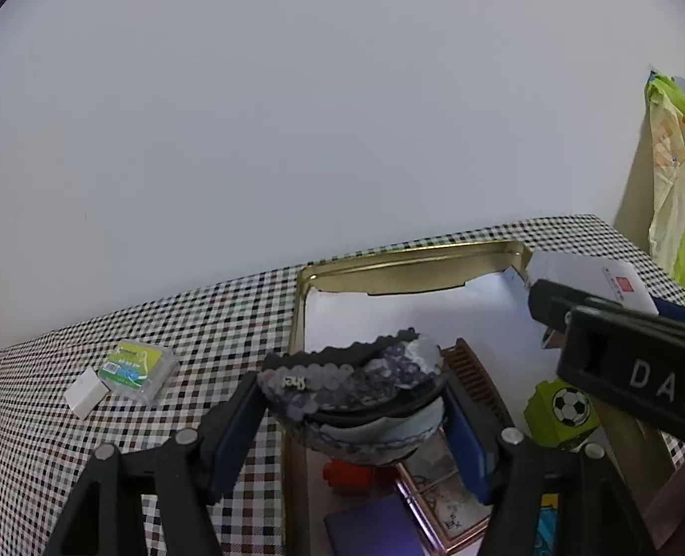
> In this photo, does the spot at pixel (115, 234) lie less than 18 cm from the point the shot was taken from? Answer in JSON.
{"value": false}
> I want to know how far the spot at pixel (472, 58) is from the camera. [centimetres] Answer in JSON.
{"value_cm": 27.2}
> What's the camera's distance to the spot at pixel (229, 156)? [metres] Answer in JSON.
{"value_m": 0.302}
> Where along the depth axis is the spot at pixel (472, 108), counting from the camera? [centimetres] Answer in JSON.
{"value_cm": 31.3}
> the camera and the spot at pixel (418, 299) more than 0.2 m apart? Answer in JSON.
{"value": true}
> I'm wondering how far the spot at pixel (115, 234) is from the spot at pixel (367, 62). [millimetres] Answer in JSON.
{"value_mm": 374}
